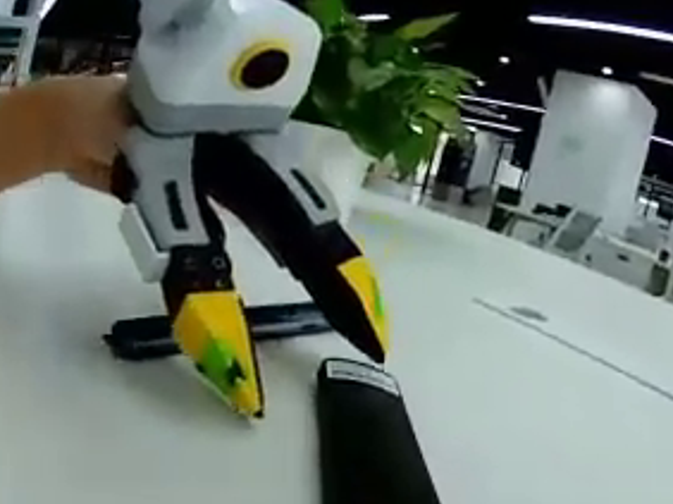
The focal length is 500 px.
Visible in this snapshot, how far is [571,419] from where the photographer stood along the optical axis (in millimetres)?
243

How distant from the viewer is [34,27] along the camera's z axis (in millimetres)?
1789

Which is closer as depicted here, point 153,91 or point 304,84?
point 153,91

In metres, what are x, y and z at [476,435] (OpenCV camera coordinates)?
(0.063, 0.082, 0.208)

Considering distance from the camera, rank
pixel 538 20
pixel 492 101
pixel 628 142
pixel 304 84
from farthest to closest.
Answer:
pixel 492 101
pixel 628 142
pixel 538 20
pixel 304 84

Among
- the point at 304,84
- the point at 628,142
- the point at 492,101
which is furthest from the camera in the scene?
the point at 492,101

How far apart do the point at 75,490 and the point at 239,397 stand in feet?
0.23

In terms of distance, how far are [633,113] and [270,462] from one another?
5956 mm

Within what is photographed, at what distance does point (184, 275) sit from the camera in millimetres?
184

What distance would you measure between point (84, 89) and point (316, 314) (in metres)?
0.19

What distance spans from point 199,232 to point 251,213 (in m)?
0.06

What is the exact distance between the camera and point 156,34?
0.20 meters

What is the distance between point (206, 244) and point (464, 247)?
2.096 feet

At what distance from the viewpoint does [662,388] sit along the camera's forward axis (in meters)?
0.33

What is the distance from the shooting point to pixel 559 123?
16.864 ft

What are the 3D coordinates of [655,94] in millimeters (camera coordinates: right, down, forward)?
(3714, -2100, 4994)

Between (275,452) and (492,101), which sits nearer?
(275,452)

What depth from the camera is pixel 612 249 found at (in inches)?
113.42

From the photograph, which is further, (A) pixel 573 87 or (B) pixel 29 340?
(A) pixel 573 87

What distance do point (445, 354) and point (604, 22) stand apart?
451.4cm

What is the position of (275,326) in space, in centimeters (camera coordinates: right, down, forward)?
(-3.3, 3.9, 26.8)

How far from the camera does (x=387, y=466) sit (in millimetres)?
152

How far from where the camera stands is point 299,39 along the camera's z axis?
20.3 centimetres
